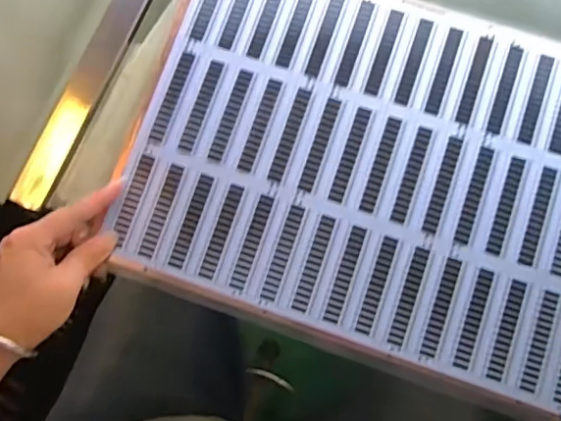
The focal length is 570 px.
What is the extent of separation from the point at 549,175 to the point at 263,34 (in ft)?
0.858

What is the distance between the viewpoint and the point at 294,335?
0.442 meters

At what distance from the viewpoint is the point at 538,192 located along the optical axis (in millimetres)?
451

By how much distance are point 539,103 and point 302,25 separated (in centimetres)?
20.8

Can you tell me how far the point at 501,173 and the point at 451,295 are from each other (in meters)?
0.107

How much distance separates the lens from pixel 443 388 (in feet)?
1.416

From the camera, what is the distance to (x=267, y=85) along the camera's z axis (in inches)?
18.43

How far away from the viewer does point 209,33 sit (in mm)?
476

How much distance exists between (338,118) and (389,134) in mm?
44

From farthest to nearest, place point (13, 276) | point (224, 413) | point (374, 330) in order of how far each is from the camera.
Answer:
1. point (224, 413)
2. point (374, 330)
3. point (13, 276)

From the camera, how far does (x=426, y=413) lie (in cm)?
55.6

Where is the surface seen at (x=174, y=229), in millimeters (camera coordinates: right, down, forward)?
(-85, 14, 454)

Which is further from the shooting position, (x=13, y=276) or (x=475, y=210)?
(x=475, y=210)

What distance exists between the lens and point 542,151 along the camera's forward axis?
45.6 cm

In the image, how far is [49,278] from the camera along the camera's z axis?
0.409 meters

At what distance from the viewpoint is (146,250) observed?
451 millimetres

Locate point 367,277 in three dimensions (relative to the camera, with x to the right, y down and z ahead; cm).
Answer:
(6.9, 5.2, 44.6)

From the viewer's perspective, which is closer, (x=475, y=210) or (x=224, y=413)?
(x=475, y=210)

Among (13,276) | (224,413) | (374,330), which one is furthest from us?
(224,413)

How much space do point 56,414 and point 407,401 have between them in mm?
351

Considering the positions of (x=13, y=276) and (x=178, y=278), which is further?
(x=178, y=278)

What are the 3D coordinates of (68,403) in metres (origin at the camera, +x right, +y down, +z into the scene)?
(-0.210, 0.190, 0.568)

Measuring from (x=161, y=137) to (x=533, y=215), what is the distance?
0.306 metres
